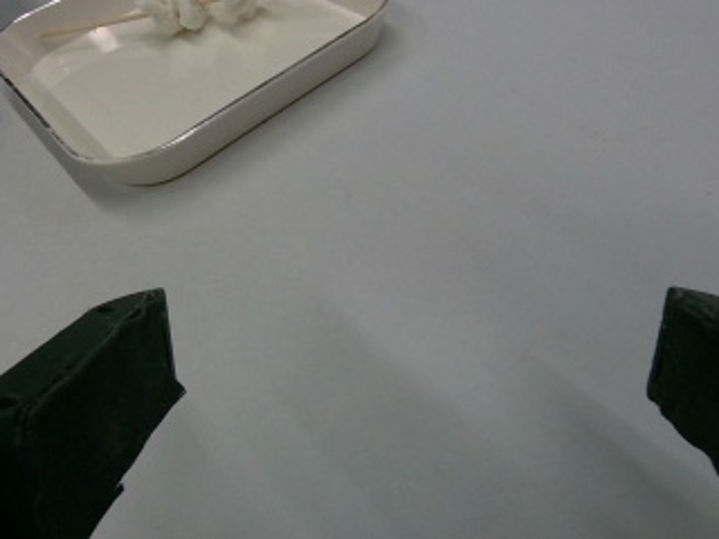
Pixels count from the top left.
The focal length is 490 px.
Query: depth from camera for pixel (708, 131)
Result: 16.1 cm from the camera.
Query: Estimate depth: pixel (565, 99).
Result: That's 17.9 cm.
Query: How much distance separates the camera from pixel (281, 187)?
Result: Around 17.2 cm.
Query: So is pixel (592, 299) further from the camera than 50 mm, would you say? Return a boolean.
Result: True
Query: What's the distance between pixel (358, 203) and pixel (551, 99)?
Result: About 8.5 cm, straight-line.
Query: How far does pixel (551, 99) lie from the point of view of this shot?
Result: About 18.0 cm from the camera.
